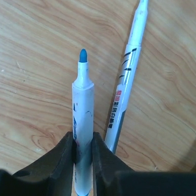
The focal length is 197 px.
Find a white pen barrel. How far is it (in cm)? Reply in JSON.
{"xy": [82, 107], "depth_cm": 11.2}
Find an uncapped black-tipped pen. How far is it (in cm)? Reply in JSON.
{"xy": [126, 77], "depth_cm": 13.4}
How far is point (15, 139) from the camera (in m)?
0.146
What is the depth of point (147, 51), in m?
0.139
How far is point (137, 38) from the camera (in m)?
0.126
